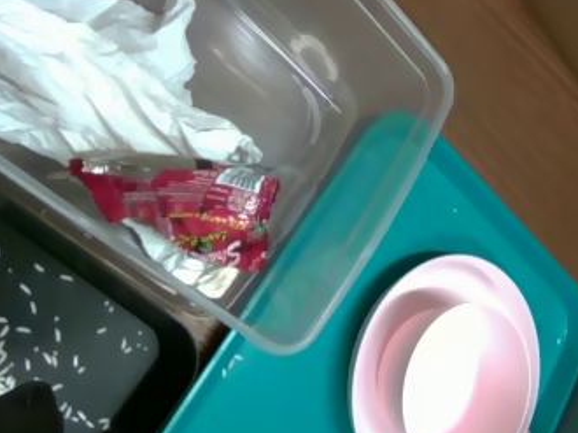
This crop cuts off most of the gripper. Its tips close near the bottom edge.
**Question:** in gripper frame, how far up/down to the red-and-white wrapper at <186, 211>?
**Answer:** down: 58 mm

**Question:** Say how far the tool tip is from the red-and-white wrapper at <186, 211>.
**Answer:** 219 mm

